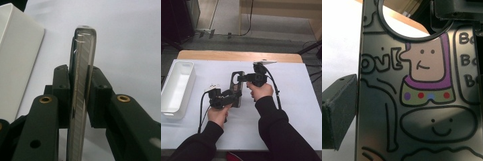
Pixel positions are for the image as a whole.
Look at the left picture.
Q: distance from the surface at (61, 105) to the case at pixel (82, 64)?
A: 2.7 centimetres.
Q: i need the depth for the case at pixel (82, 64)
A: 8.7 centimetres.
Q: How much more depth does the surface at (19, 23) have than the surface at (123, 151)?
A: 22.6 centimetres.
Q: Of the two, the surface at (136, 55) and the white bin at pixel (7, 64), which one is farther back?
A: The white bin at pixel (7, 64).
